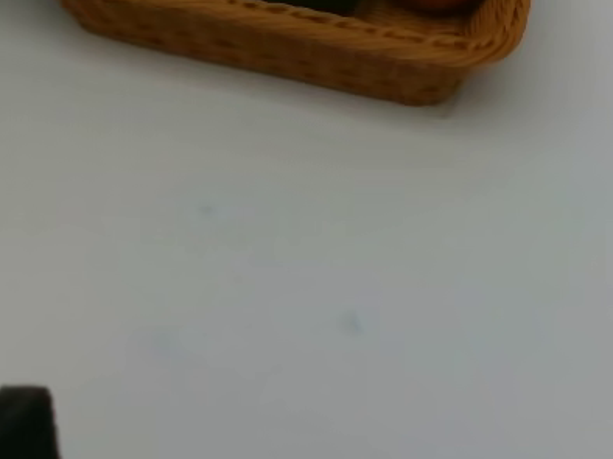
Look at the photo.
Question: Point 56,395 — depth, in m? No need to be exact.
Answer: 0.42m

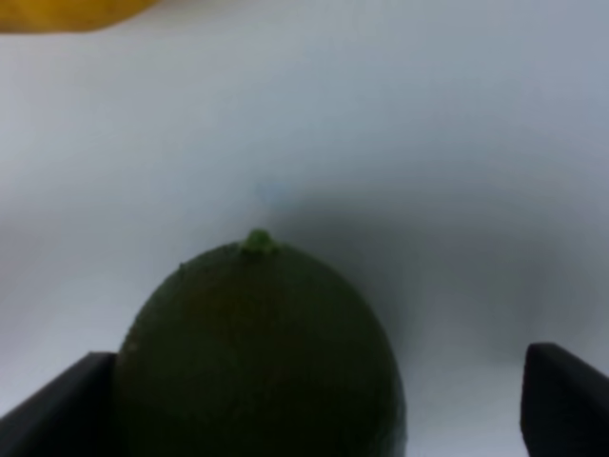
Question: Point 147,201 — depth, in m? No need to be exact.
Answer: 0.15m

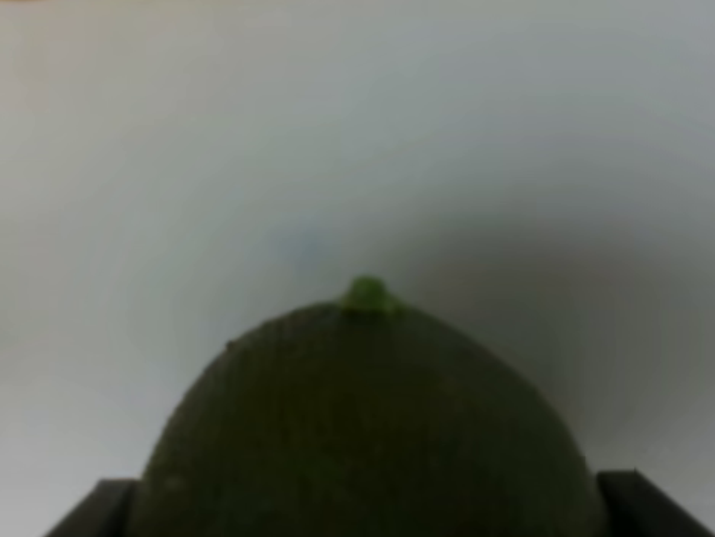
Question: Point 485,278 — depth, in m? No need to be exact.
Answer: 0.15m

